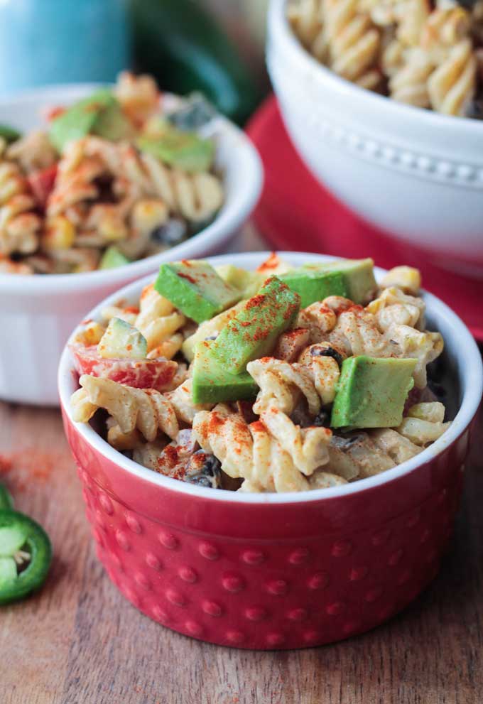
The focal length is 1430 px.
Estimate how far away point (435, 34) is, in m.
0.409
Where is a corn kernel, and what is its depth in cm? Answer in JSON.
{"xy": [403, 279], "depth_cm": 37.9}
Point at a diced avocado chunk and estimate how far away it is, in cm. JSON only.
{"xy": [257, 326], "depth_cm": 34.5}
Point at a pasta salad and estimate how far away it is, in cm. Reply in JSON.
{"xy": [263, 374], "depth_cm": 33.7}
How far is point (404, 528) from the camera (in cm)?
34.1
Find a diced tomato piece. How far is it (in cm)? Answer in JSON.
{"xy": [124, 369], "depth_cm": 35.0}
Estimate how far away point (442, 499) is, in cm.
34.8
